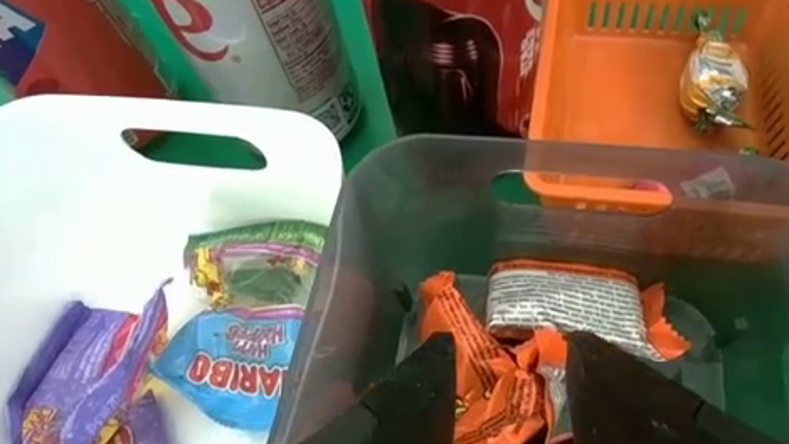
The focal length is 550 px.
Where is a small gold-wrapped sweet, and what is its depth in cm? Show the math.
Location: (714, 84)
Endpoints: (683, 72), (746, 72)
Span in the image = 746 − 683 = 63 px
Real span ≈ 2.8 cm
Depth = focal length × real span ÷ span in the image = 550 × 2.8 ÷ 63 = 24.4 cm
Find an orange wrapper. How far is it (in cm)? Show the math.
Location: (571, 296)
Endpoints: (489, 291), (665, 319)
Span in the image = √((665 − 489)² + (319 − 291)²) = 178 px
Real span ≈ 6.3 cm
Depth = focal length × real span ÷ span in the image = 550 × 6.3 ÷ 178 = 19.5 cm
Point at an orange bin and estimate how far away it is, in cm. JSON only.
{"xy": [624, 0], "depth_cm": 26.6}
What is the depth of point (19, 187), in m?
0.197
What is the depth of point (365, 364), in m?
0.190
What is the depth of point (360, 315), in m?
0.183
